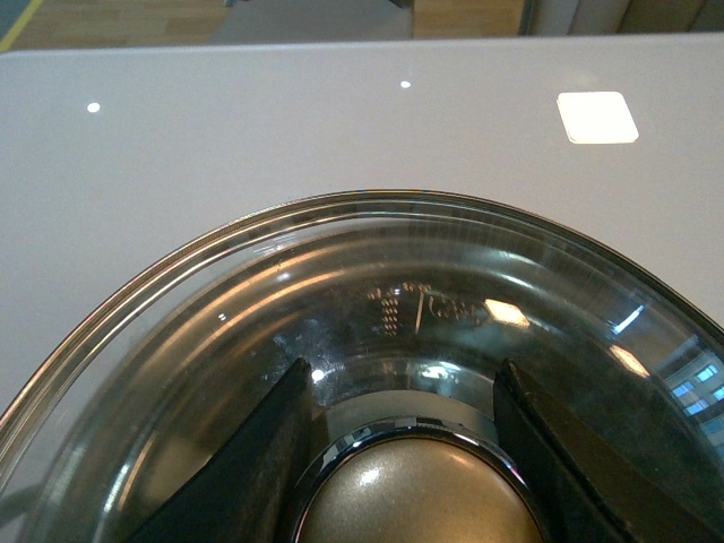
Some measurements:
Input: closer one? the spot at <359, 145> / the spot at <589, 481>
Output: spot at <589, 481>
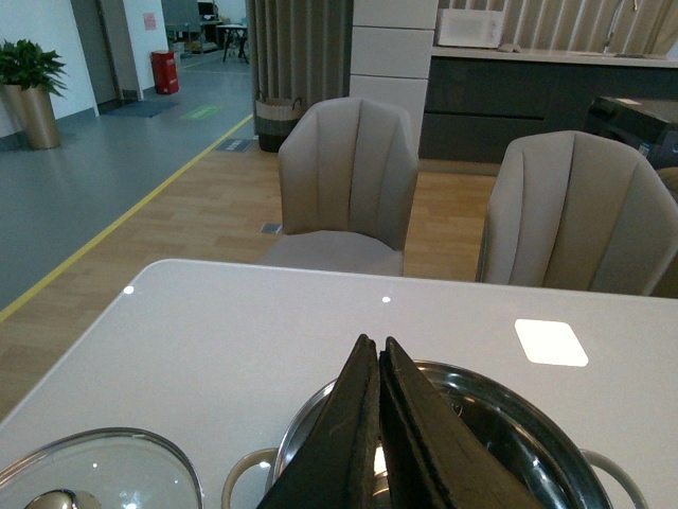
Input: closer one? the spot at <199, 375> / the spot at <386, 191>
Output: spot at <199, 375>
